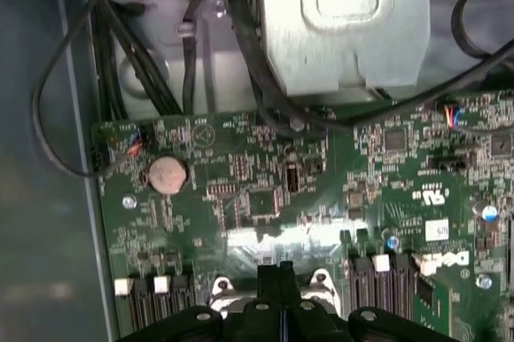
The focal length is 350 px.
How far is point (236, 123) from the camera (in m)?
0.187
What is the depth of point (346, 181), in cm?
19.1
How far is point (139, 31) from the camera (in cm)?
19.8
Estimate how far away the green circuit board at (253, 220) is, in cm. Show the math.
Actual span ≈ 22.7 cm
Opposite edges: (102, 219), (508, 224)
Span in the image = √((508 - 102)² + (224 - 219)²) = 406 px
Distance = focal length · actual span / span in the image = 350 · 22.7 / 406 = 19.6 cm
